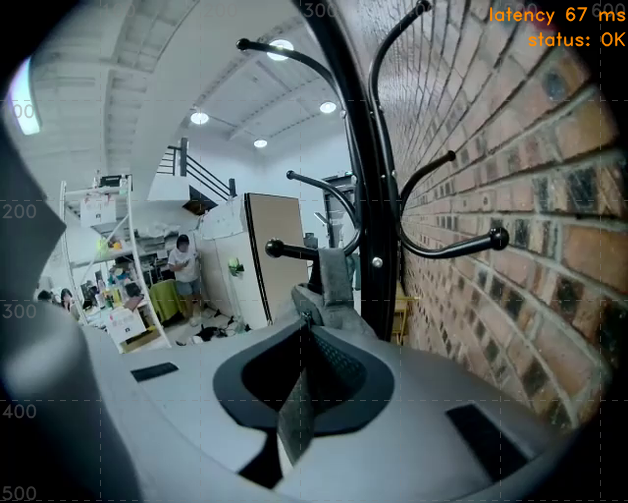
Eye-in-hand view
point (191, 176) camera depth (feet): 9.5
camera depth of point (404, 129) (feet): 2.5
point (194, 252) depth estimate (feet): 7.8
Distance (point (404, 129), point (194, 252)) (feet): 11.2
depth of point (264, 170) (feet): 16.9
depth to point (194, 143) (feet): 9.9
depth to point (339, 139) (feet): 12.7
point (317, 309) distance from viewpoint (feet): 0.5
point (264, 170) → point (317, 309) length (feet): 20.3
